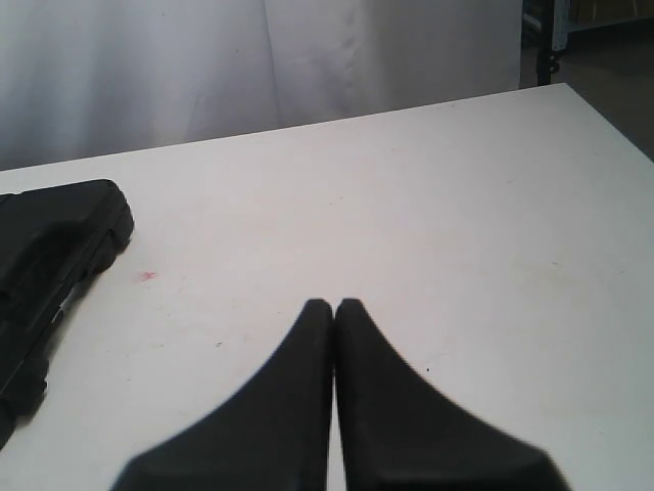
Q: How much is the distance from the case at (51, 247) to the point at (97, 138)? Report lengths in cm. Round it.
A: 53 cm
